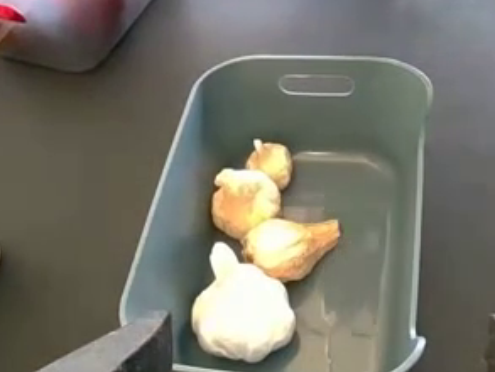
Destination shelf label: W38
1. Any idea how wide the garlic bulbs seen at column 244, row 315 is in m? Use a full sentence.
For the garlic bulbs seen at column 244, row 315, the width is 0.057 metres.
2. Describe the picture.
A grey-green plastic basket holding four garlic bulbs sits on a dark surface, with part of a gripper at the bottom edge and part of another container at the top left.
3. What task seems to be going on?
A gripper seems to be picking up items from a container or placing them in it.
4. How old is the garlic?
Can't tell from the photo.
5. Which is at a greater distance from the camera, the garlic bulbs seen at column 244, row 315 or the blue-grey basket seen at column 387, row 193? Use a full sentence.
As for the garlic bulbs seen at column 244, row 315 and the blue-grey basket seen at column 387, row 193, the farther away is the blue-grey basket.
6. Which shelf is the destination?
The destination is shelf W38.
